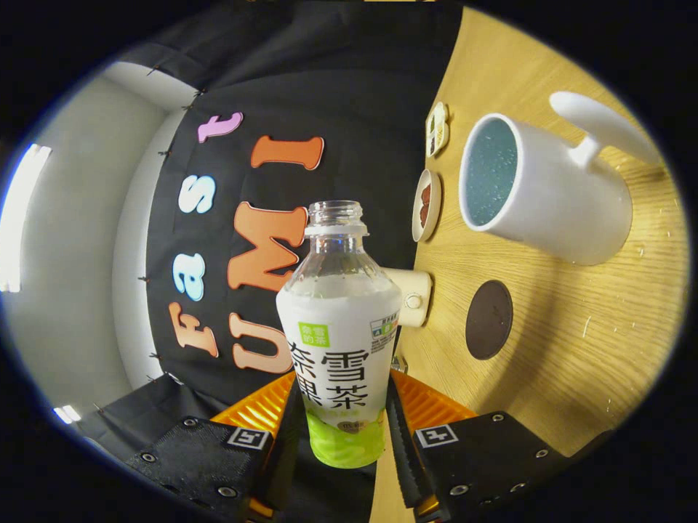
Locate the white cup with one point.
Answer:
(542, 193)

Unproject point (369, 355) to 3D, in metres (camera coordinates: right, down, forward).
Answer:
(0.009, 0.046, 0.094)

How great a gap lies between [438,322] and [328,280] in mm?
326

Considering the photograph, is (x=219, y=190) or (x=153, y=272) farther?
(x=153, y=272)

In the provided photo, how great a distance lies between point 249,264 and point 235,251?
0.270ft

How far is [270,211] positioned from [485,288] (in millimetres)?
695

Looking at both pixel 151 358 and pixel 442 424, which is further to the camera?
pixel 151 358

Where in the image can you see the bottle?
[340, 341]

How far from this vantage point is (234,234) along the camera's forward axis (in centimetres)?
78.1

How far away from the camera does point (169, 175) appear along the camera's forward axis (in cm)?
88.0

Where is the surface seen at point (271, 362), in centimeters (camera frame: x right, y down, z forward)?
(-29.0, 43.4, 78.6)

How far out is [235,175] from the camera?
78.0 cm

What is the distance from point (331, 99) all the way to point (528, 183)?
0.95 metres

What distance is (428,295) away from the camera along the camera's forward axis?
0.40m

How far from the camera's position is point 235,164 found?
30.76 inches

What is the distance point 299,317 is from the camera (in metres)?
0.09

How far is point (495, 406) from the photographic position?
141 mm

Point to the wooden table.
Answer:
(586, 349)

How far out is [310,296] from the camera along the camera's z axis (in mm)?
90
